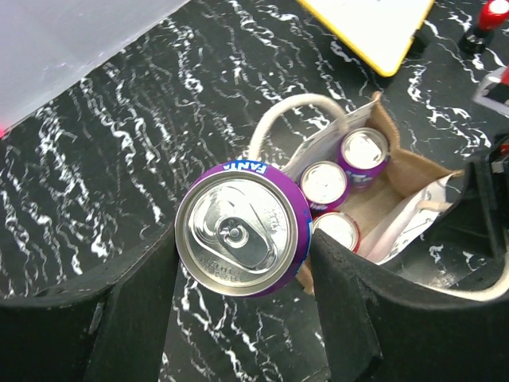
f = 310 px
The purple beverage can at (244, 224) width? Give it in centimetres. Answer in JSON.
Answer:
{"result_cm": 5.8}
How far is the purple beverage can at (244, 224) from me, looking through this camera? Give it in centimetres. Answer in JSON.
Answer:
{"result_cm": 12.9}
